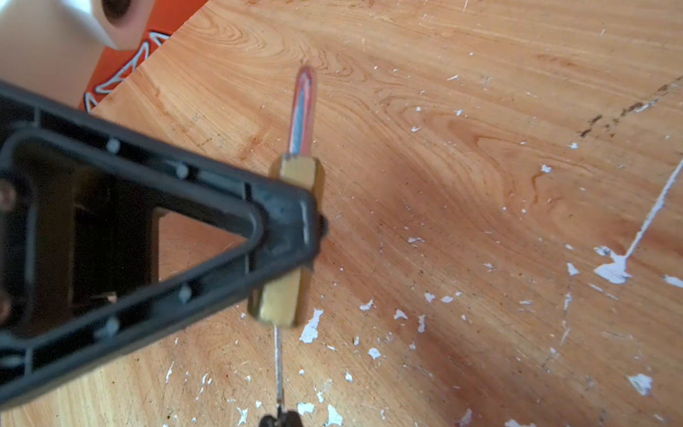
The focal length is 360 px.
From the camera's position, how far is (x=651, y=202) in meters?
0.19

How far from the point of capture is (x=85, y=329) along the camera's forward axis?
0.207 feet

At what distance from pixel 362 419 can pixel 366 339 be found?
3.6cm

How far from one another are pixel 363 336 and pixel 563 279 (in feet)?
0.31

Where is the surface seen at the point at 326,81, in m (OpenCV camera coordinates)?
(-0.016, -0.107, 0.318)

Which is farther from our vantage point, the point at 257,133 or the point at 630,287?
the point at 257,133

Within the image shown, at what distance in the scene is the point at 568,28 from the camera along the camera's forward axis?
262mm

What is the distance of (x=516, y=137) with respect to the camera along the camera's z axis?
23.0cm

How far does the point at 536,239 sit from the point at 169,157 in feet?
0.59

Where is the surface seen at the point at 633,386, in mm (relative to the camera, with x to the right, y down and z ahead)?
(108, 62, 154)

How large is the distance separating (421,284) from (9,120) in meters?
0.18

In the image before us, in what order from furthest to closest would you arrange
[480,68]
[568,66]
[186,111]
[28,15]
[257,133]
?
1. [186,111]
2. [257,133]
3. [480,68]
4. [568,66]
5. [28,15]

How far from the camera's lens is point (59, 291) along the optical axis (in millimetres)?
70

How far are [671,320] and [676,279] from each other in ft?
0.06

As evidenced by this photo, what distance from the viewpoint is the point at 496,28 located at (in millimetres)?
285

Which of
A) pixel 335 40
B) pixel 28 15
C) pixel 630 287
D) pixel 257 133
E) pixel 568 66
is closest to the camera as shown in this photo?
pixel 28 15

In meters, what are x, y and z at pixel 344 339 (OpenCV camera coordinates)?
(0.000, 0.064, 0.193)

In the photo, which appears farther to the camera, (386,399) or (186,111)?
(186,111)

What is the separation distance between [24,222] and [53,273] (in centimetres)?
1.2

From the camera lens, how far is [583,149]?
214mm

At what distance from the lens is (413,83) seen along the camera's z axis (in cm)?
28.2

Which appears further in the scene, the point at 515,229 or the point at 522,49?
the point at 522,49

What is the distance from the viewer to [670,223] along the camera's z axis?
18.3cm
